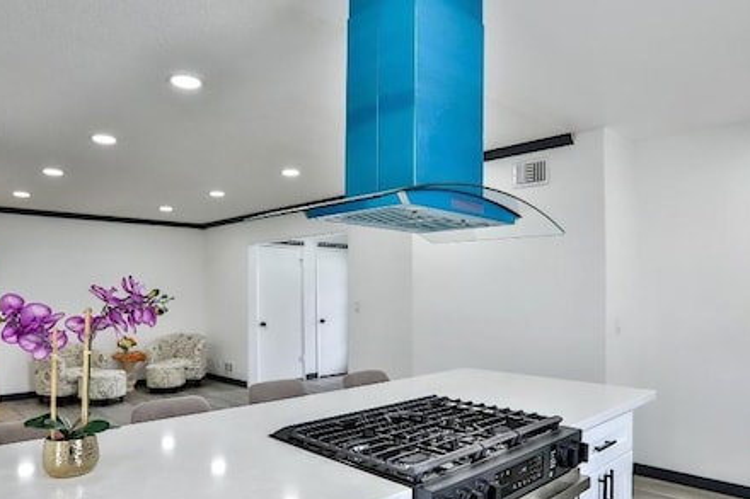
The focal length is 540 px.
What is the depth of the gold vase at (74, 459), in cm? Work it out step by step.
Edge pixels: (42, 457), (99, 457)
Physical size ≈ 14.1 cm
Size in pixels = 99 - 42 = 57 px
Depth = focal length × physical size / size in pixels = 540 × 14.1 / 57 = 133.6 cm
